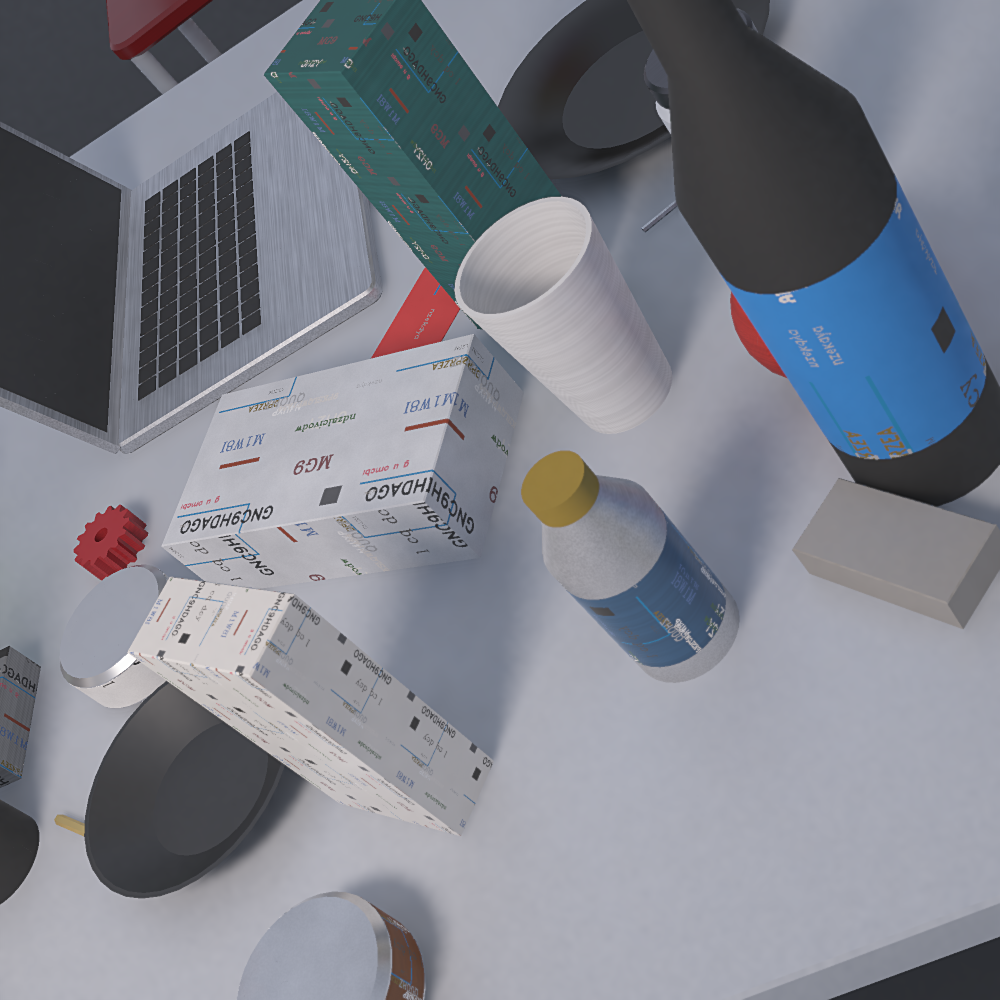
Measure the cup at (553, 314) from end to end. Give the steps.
Actual span ≈ 12.7 cm
Opposite edges: (502, 218), (615, 432)
Span in pixels = √((615 - 502)² + (432 - 218)²) = 242 px
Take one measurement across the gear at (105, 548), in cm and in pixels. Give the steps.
Actual span ≈ 4.8 cm
Opposite edges: (89, 571), (132, 514)
Span in pixels = √((132 - 89)² + (571 - 514)²) = 71 px
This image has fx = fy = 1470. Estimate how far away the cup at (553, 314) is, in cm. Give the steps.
Depth = focal length · actual span / span in pixels = 1470 · 12.7 / 242 = 77.1 cm
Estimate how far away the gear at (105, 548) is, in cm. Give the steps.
Depth = focal length · actual span / span in pixels = 1470 · 4.8 / 71 = 99.4 cm
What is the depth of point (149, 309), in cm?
113.0
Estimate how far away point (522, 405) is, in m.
0.845
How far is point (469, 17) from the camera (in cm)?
115.0
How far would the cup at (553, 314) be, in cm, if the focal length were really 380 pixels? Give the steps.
Depth = focal length · actual span / span in pixels = 380 · 12.7 / 242 = 19.9 cm
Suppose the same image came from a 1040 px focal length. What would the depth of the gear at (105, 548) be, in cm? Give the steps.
Depth = focal length · actual span / span in pixels = 1040 · 4.8 / 71 = 70.3 cm
